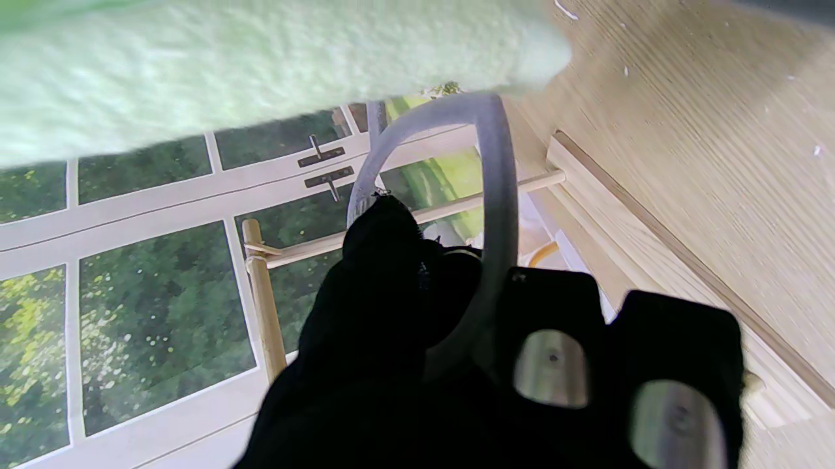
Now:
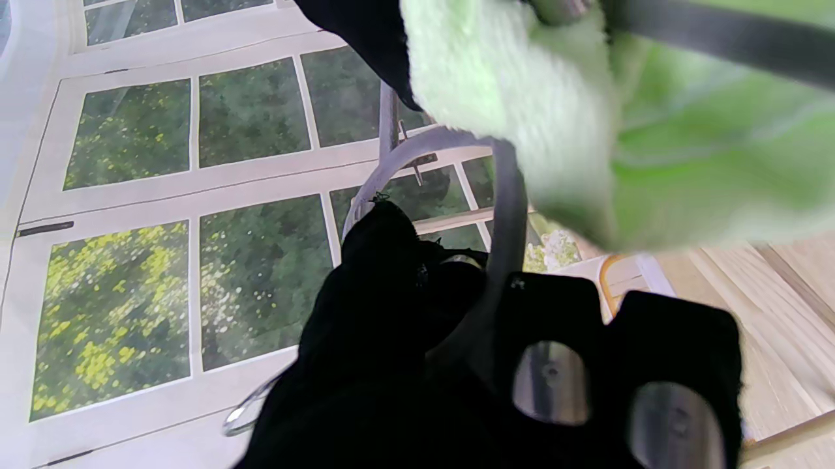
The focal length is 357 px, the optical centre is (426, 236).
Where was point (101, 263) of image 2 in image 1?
out of view
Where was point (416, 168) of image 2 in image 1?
[331, 183]
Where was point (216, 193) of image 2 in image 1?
[100, 231]
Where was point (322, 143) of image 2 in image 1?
[225, 166]
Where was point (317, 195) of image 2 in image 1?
[220, 222]
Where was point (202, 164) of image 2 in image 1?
[82, 200]
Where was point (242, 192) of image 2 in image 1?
[132, 226]
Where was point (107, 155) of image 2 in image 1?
out of view
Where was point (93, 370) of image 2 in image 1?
out of view
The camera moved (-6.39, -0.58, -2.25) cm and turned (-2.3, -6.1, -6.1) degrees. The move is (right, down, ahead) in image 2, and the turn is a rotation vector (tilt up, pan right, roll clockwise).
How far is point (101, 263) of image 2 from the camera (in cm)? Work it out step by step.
Same point in image 1: out of view, so can't triangulate
Depth ~ 48.4 cm
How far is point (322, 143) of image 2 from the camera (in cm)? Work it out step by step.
Same point in image 1: (225, 166)
Lens distortion: small
Corrected for the turn = (225, 166) rotated by (2.3, 6.1, 6.1) degrees = (279, 137)
Shift in x = 279 - 322 = -43 px
Pixels from centre = 279 - 426 = -147 px
Depth = (focal length * move right - pixels from centre * move ahead) / shift = (357 * (-6.39) - (-147) * (-2.25)) / (-43) = (-2281.23 - 330.75) / (-43) = -2611.98 / (-43) = 60.7 cm
